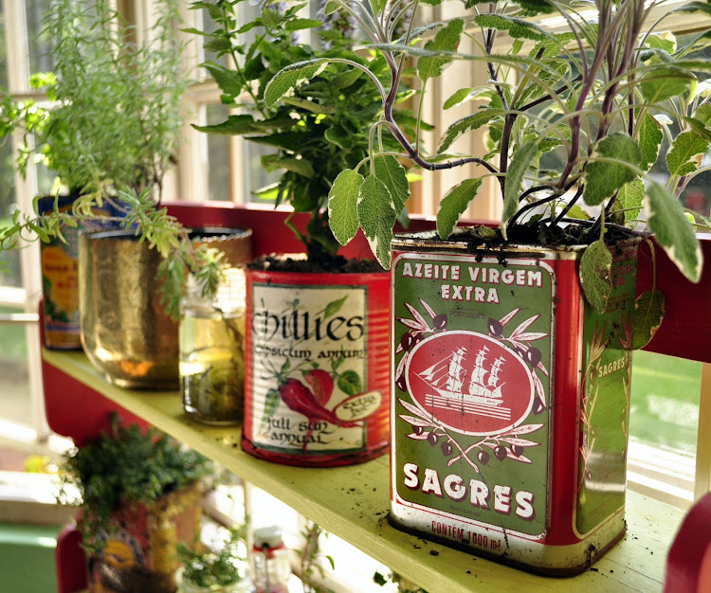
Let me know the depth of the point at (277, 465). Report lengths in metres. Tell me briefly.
The point at (277, 465) is at a depth of 0.873 m.
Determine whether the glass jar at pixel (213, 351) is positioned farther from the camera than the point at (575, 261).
Yep
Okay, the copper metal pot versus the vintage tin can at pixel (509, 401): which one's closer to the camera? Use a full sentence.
Between the copper metal pot and the vintage tin can at pixel (509, 401), the one more in the foreground is the vintage tin can.
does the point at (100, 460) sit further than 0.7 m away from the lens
Yep
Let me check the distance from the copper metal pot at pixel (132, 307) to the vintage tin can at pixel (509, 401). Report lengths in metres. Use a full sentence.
A string stretched from the copper metal pot at pixel (132, 307) to the vintage tin can at pixel (509, 401) would measure 0.486 m.
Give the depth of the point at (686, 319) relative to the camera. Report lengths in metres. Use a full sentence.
The point at (686, 319) has a depth from the camera of 0.755 m.
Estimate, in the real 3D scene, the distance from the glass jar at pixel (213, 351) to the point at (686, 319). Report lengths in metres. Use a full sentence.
Going straight from the glass jar at pixel (213, 351) to the point at (686, 319) covers 0.416 m.
